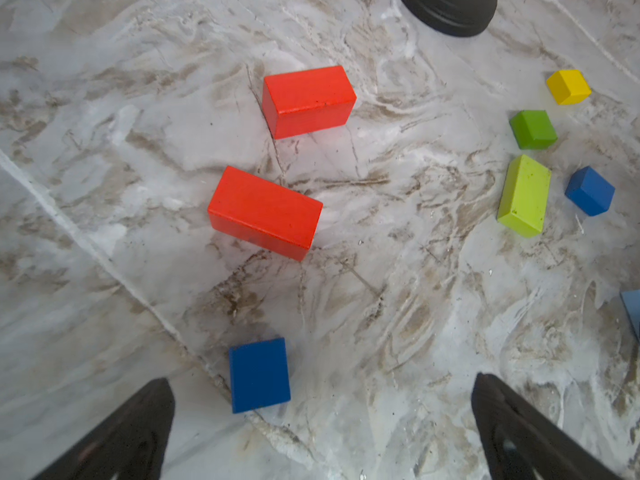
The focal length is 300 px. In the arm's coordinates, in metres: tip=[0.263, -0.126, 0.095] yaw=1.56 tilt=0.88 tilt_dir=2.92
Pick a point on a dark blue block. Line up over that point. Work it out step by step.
Dark blue block: at (259, 374)
Going straight down, the gripper lands at: (287, 382)
Error right in the image ~ -0.015 m
Error up in the image ~ 0.004 m
Image right, in the arm's axes = (cos(yaw), sin(yaw)) = (cos(1.56), sin(1.56)) = (0.011, 1.000)
Image up, in the arm's axes = (-sin(yaw), cos(yaw)) = (-1.000, 0.011)
Move = error right * image right + error up * image up = -0.015 * (0.011, 1.000) + 0.004 * (-1.000, 0.011) = (-0.004, -0.015) m
New position = tip + move = (0.263, -0.126) + (-0.004, -0.015) = (0.259, -0.141) m
Length of the move = sqrt((-0.004)**2 + (-0.015)**2) = 0.016 m
Already lined up (within 0.02 m)? 0.016 < 0.02, so yes
